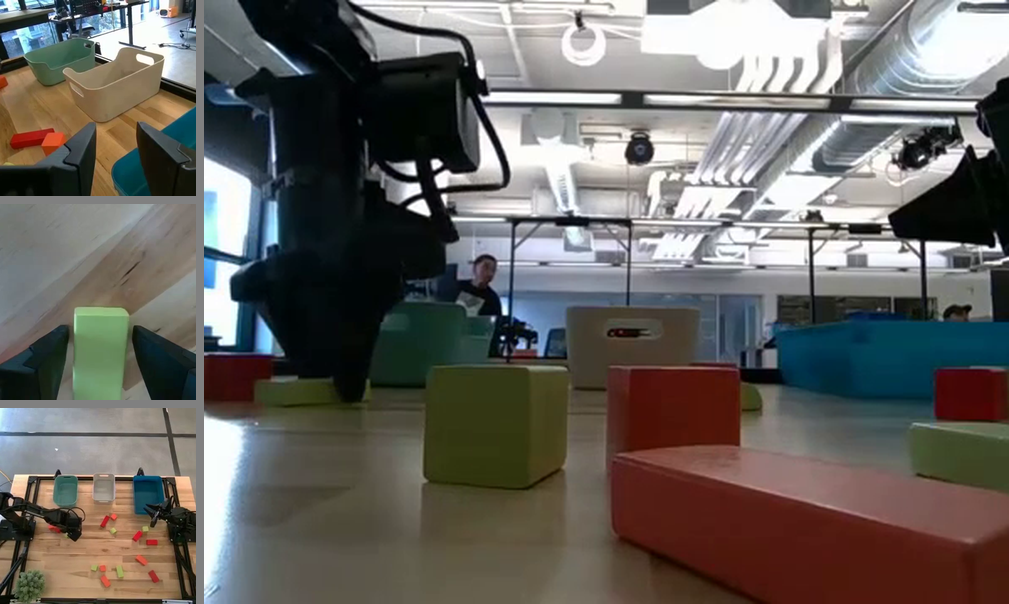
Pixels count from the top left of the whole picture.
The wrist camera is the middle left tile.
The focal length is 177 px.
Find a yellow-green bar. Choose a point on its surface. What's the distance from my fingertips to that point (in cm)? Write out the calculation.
Where the fingertips would meet: at (103, 334), depth: about 11.0 cm
Yellow-green bar: at (100, 346), depth: about 9.2 cm
Ahead = object depth - fingertip depth = 9.2 - 11.0 = -1.8 cm
Right of the fingertips: about -0.3 cm
Down from the fingertips: about 0.4 cm
Distance = sqrt(ahead^2 + right^2 + down^2) = sqrt((-1.8)^2 + (-0.3)^2 + 0.4^2) = 1.9 cm
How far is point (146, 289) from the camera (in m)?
0.098
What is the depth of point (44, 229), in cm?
8.8
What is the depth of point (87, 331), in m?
0.090
